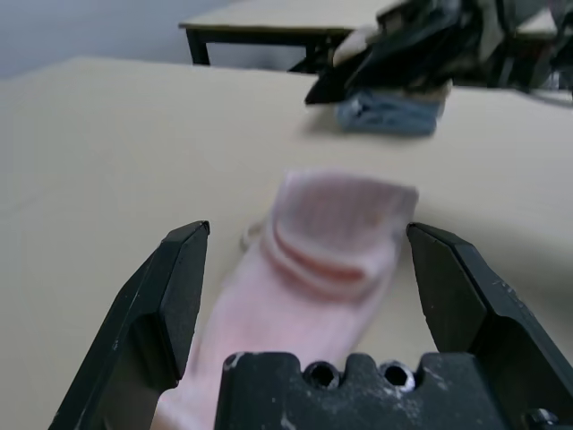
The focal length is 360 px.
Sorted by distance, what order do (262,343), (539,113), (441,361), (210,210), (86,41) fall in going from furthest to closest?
(86,41) > (539,113) > (210,210) > (262,343) > (441,361)

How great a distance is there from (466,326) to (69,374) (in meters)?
0.261

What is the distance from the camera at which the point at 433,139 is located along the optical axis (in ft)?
1.583

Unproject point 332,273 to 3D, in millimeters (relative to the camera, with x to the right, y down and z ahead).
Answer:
(38, 45, 285)

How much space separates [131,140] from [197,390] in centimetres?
42.1

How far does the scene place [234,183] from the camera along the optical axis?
1.380 feet

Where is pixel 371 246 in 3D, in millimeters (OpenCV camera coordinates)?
(73, 25, 301)

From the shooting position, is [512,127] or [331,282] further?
[512,127]

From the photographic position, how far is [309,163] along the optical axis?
44.8 centimetres

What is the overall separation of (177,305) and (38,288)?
0.955 ft

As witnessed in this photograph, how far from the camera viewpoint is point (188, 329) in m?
0.096

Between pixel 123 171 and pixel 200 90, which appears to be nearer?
pixel 123 171

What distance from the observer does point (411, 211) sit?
0.332 meters

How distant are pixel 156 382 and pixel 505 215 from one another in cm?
36.7

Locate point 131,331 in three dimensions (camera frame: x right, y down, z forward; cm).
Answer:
(-3.2, 2.4, 7.3)

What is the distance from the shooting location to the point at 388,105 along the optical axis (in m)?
0.478

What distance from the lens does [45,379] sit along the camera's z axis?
239mm

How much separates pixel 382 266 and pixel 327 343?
84mm

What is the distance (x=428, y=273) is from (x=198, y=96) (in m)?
0.642

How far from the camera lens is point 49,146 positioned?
536 millimetres

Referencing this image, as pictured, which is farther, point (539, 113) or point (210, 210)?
point (539, 113)

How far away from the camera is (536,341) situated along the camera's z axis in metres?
0.070

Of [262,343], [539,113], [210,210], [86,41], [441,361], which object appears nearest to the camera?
[441,361]
